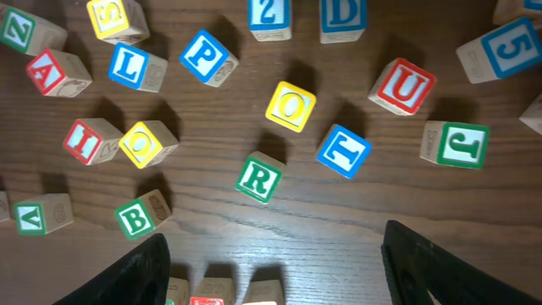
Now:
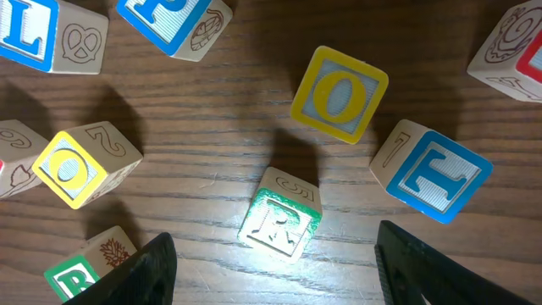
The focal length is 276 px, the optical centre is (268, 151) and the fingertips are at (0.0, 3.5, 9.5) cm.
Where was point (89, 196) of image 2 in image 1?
[149, 160]
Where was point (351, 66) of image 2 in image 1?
[297, 91]
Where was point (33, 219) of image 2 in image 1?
[102, 184]
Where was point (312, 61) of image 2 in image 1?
[277, 88]
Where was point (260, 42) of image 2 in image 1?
[254, 78]
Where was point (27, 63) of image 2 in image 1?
[127, 85]
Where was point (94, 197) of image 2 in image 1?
[151, 163]
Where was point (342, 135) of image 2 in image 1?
[293, 127]
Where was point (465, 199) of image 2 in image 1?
[358, 164]
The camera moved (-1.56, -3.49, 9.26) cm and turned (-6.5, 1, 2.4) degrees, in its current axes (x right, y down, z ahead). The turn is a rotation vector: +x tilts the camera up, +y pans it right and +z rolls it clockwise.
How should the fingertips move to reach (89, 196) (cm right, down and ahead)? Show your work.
In image 1: (149, 160)
Lens distortion: small
With the camera's turn undone = (149, 160) rotated by (6.5, -1, -2.4) degrees = (143, 134)
Shift in y = 134 - 196 = -62 px
Pixels from centre = 134 - 151 = -17 px
Depth = (focal length * move down - pixels from centre * move ahead) / shift = (276 * (-3.49) - (-17) * 9.26) / (-62) = (-963.24 - (-157.42)) / (-62) = -805.82 / (-62) = 13.0 cm
Right of the camera = (x - centre x) * depth / focal length = (89 - 268) * 13.0 / 276 = -8.4 cm
Down from the camera = (y - centre y) * depth / focal length = (196 - 151) * 13.0 / 276 = 2.1 cm
From the fingertips = (right, down, depth) - fingertips = (-8.4, 2.1, 13.0) - (0.0, 3.5, 9.5) = (-8.4, -1.4, 3.5) cm
If I closed now, would that point be between the fingertips? no
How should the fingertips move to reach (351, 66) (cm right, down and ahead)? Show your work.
In image 1: (297, 91)
Lens distortion: small
With the camera's turn undone = (297, 91) rotated by (6.5, -1, -2.4) degrees = (290, 56)
Shift in x = 290 - 351 = -61 px
Pixels from centre = 290 - 268 = 22 px
Depth = (focal length * move right - pixels from centre * move ahead) / shift = (276 * (-1.56) - 22 * 9.26) / (-61) = (-430.56 - 203.72) / (-61) = -634.28 / (-61) = 10.4 cm
Right of the camera = (x - centre x) * depth / focal length = (351 - 268) * 10.4 / 276 = 3.1 cm
Down from the camera = (y - centre y) * depth / focal length = (66 - 151) * 10.4 / 276 = -3.2 cm
From the fingertips = (right, down, depth) - fingertips = (3.1, -3.2, 10.4) - (0.0, 3.5, 9.5) = (3.1, -6.7, 0.9) cm
If I closed now, would that point be between the fingertips? no
